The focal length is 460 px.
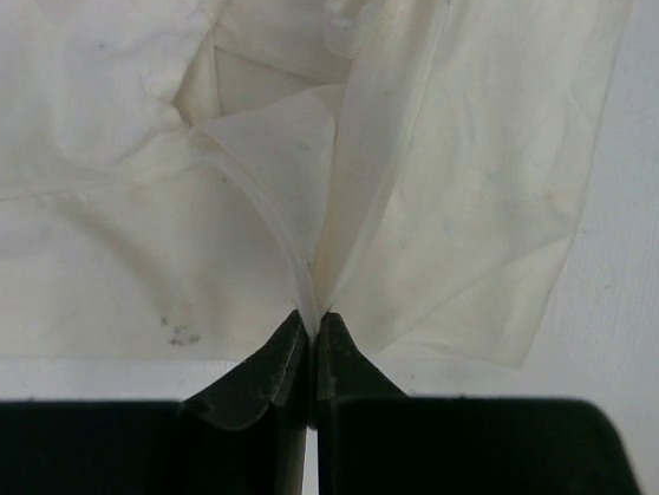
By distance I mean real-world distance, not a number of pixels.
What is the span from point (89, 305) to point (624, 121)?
0.315 meters

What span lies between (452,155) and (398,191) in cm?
3.5

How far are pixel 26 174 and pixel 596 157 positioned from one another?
30.7cm

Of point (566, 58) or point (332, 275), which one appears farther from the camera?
point (566, 58)

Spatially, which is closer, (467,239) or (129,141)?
(129,141)

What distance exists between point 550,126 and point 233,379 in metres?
0.235

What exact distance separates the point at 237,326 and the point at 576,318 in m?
0.207

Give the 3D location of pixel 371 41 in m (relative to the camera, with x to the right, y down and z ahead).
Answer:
(0.017, -0.084, 0.190)

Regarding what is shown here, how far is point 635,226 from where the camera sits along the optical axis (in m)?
0.278

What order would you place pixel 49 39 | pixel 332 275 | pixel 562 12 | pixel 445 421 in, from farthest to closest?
pixel 562 12, pixel 49 39, pixel 332 275, pixel 445 421

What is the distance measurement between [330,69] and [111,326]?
0.174 meters

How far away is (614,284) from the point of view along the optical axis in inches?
11.11

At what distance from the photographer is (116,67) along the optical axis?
222 millimetres

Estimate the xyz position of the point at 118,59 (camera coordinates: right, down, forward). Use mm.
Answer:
(-100, -89, 221)

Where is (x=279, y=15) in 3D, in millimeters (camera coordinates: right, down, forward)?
(-24, -113, 228)

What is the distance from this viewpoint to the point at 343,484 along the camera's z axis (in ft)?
0.096

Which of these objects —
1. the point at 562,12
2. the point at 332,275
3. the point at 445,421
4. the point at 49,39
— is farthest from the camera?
the point at 562,12

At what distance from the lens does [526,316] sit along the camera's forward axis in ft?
0.890

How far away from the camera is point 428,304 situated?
0.253m

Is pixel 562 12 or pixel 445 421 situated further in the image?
pixel 562 12

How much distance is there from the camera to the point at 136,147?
229 mm

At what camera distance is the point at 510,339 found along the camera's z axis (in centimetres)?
27.2

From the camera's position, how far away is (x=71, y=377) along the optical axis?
24.4cm
